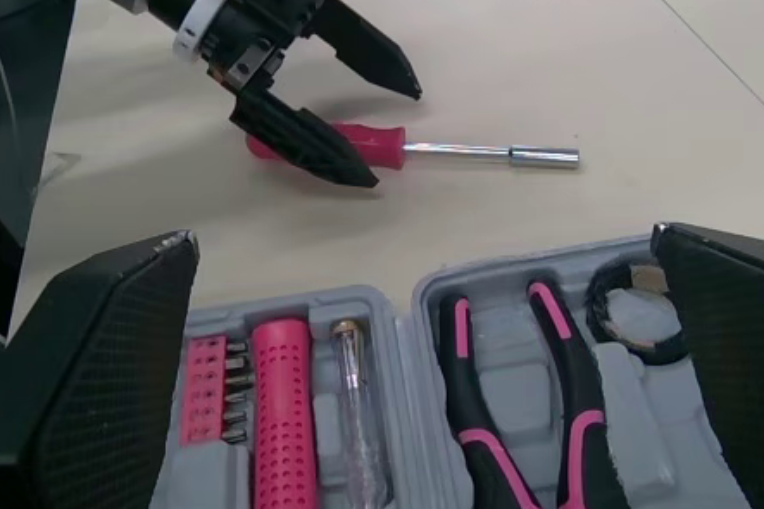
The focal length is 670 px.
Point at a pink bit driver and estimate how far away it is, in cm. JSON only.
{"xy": [280, 437], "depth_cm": 24.0}
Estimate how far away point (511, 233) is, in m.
0.33
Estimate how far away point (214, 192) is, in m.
0.37
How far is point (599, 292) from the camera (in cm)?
26.6
